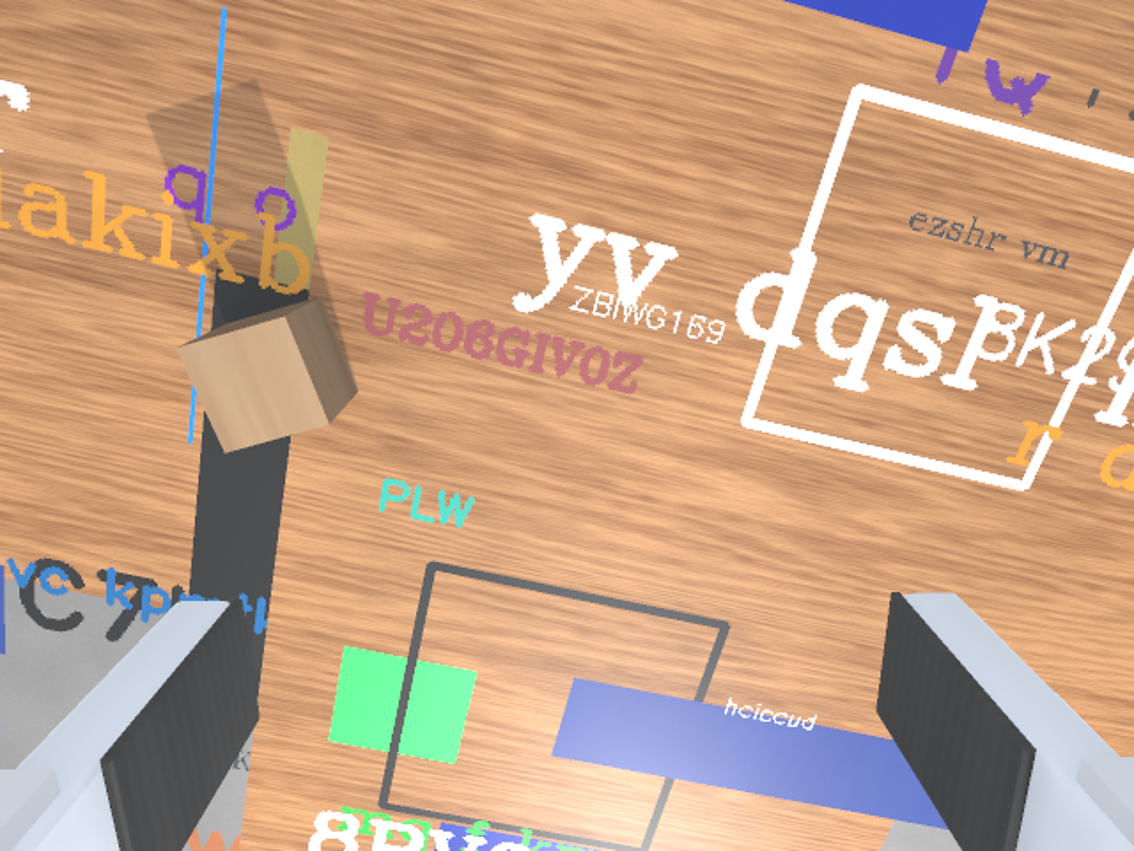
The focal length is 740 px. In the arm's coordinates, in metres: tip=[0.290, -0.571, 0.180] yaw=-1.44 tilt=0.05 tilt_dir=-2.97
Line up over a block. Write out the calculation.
Block: pixel (270, 374)
Where the gripper would land: (564, 395)
Error right in the picture ≈ -0.073 m
Error up in the picture ≈ 0.016 m
Picture right, in the arm's axes = (cos(yaw), sin(yaw)) = (cos(-1.44), sin(-1.44)) = (0.130, -0.991)
Picture up, in the arm's axes = (-sin(yaw), cos(yaw)) = (0.991, 0.130)
Move = error right · picture right + error up · picture up = -0.073 · (0.130, -0.991) + 0.016 · (0.991, 0.130) = (0.006, 0.074) m
Target = tip + move = (0.290, -0.571) + (0.006, 0.074) = (0.296, -0.497) m
Distance to move = √(0.006² + 0.074²) = 0.074 m
Already lined up (within 0.02 m)? 0.074 ≥ 0.02, so no
